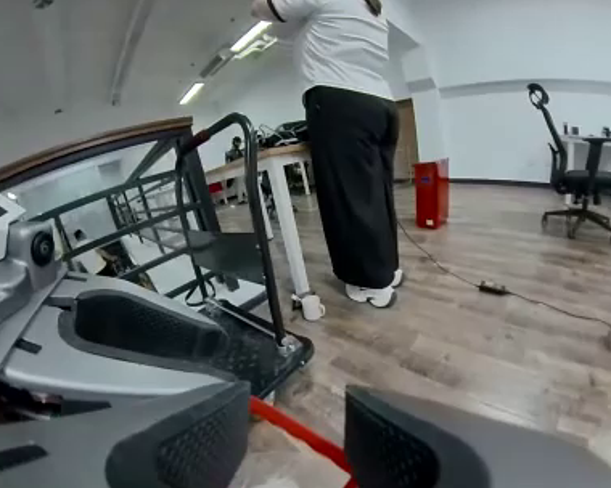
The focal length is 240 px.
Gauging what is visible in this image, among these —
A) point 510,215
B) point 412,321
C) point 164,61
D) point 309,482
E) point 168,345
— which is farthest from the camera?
point 164,61

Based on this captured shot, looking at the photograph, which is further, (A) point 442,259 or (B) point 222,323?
(A) point 442,259

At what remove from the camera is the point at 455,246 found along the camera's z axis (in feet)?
5.17

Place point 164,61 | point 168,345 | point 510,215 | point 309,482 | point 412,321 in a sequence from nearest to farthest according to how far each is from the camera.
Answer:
point 168,345
point 309,482
point 412,321
point 510,215
point 164,61

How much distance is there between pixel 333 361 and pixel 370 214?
61.1 centimetres

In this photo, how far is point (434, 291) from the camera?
44.84 inches

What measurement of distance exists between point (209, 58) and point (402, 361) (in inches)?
249.60

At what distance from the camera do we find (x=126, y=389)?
0.246 ft

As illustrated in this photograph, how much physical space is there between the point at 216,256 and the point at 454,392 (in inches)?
34.95

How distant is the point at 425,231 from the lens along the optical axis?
1.92 m

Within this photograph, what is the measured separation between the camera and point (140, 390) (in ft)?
0.26

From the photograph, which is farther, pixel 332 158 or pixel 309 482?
pixel 332 158

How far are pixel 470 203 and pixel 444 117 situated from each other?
1.78 meters

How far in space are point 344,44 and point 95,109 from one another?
661.2 cm

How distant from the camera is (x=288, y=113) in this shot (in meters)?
5.15

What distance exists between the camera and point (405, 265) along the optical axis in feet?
4.74

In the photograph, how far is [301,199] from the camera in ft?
15.21

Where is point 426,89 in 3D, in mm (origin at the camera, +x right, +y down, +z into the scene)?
(1882, -2427, 3290)

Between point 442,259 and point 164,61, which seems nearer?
point 442,259

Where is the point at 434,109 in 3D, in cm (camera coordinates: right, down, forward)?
(201.0, -211.1, 335.8)

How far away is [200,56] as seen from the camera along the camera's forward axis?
14.027ft

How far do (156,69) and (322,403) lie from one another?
6.38 m

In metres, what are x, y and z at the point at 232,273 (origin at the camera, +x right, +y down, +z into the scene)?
(-0.229, 0.092, 0.736)
